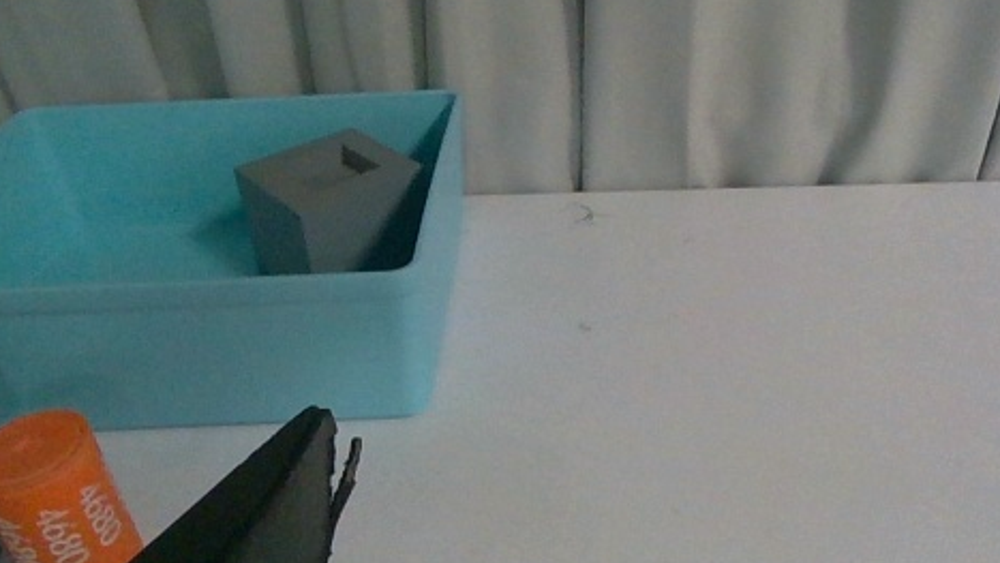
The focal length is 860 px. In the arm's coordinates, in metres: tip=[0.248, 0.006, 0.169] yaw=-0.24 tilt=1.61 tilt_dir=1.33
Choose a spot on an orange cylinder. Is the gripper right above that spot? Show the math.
Orange cylinder: at (35, 474)
Going straight down, the gripper lands: below the picture
Error right in the picture ≈ -0.240 m
Error up in the picture ≈ 0.184 m
Picture right, in the arm's axes = (cos(yaw), sin(yaw)) = (cos(-0.24), sin(-0.24)) = (0.971, -0.238)
Picture up, in the arm's axes = (-sin(yaw), cos(yaw)) = (0.238, 0.971)
Move = error right × picture right + error up × picture up = -0.240 × (0.971, -0.238) + 0.184 × (0.238, 0.971) = (-0.189, 0.236) m
New position = tip + move = (0.248, 0.006) + (-0.189, 0.236) = (0.059, 0.242) m
Distance to move = √((-0.189)² + 0.236²) = 0.302 m
Lined up (within 0.02 m)? 0.302 ≥ 0.02, so no
